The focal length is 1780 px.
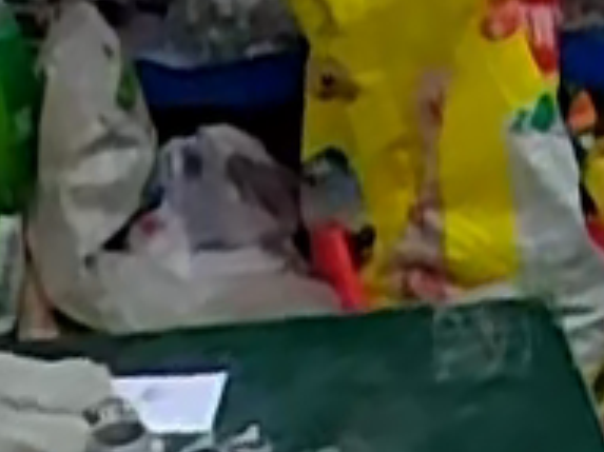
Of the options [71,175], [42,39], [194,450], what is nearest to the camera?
[194,450]

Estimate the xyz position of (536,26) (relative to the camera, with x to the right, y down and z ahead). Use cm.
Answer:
(21.9, -18.6, 166.4)

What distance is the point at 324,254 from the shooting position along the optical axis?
178.4 centimetres

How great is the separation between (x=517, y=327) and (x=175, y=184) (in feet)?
3.409

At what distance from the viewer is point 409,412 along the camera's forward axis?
82.2 cm

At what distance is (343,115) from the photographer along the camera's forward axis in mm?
1725

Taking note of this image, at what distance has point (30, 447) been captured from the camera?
77.5 cm

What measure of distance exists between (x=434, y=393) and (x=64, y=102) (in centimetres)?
95.3

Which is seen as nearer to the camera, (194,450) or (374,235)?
(194,450)

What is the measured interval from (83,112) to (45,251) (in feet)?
0.464

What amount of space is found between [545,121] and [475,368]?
2.832 feet

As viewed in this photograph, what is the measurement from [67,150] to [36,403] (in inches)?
34.56

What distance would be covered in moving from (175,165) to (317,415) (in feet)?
3.542

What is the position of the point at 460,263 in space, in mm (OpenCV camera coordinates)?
(160, 38, 1799)

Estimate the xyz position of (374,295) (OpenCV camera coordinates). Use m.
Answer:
(0.074, 0.071, 1.810)

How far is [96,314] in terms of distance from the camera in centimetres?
184.0

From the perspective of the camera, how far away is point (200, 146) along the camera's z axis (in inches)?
74.45

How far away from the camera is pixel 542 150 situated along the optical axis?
1680 mm

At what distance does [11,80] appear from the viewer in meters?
1.887

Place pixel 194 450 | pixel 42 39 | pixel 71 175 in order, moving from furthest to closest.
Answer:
pixel 42 39 → pixel 71 175 → pixel 194 450

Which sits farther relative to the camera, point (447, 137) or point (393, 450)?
point (447, 137)

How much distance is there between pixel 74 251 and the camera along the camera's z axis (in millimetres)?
1723
